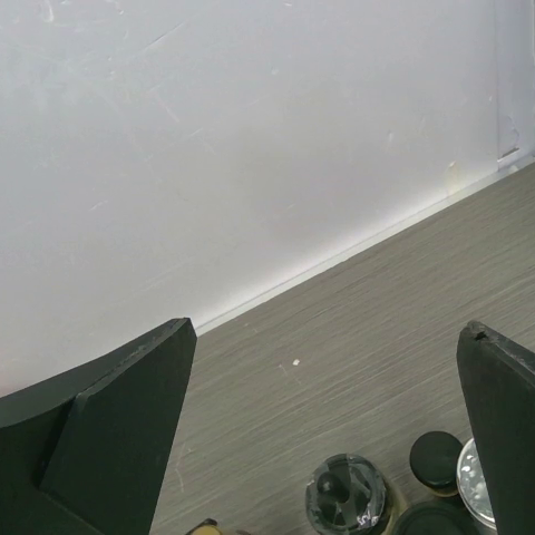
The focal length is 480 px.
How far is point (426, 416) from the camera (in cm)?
47.4
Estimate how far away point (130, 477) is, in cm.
10.6
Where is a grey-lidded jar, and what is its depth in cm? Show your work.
Position in the image: (351, 506)
Edge pixels: (305, 494), (390, 494)
Span in the image = 390 - 305 = 85 px
Real span ≈ 6.4 cm
Depth = focal length × real span / span in the image = 480 × 6.4 / 85 = 36.1 cm
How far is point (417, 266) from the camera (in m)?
0.582
